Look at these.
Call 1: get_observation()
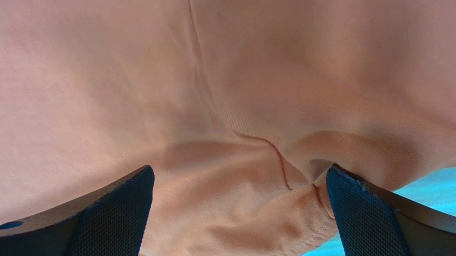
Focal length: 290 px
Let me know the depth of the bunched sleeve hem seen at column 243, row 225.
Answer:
6.9 inches
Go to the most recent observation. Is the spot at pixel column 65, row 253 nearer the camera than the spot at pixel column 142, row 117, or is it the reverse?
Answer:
the spot at pixel column 65, row 253
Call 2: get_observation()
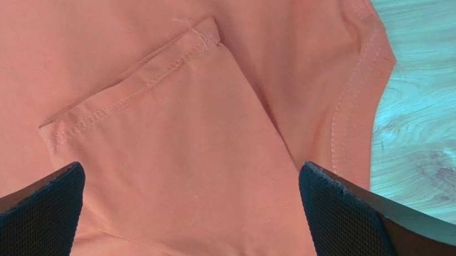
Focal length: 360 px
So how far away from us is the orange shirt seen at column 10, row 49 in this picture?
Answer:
9.8 inches
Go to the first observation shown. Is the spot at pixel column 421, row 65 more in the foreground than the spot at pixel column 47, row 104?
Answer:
yes
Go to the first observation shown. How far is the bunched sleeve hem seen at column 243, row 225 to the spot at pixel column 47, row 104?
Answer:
5.2 inches
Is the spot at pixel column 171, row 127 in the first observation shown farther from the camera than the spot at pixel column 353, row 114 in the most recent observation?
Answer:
no
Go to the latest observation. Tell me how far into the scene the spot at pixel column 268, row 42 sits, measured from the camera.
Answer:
9.6 inches
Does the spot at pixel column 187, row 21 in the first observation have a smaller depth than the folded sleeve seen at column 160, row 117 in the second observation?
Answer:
yes
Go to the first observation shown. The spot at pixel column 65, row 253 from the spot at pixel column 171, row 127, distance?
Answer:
3.4 inches
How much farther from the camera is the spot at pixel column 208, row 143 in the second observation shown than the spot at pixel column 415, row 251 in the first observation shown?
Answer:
7.4 inches
